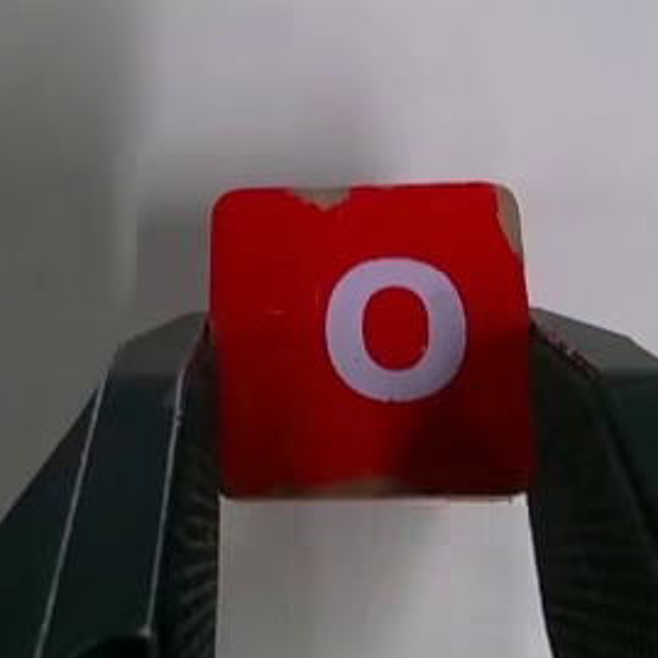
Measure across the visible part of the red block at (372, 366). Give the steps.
Actual span ≈ 3.0 cm
Edge pixels: (368, 186), (375, 492)
Apparent span = sqrt((375 - 368)^2 + (492 - 186)^2) = 306 px
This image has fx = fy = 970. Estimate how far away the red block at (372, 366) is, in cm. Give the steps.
Depth = focal length * actual span / apparent span = 970 * 3.0 / 306 = 9.5 cm
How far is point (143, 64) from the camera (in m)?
0.140
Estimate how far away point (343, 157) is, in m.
0.139
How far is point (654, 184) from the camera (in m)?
0.140
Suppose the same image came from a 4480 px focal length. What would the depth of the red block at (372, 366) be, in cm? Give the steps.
Depth = focal length * actual span / apparent span = 4480 * 3.0 / 306 = 43.9 cm
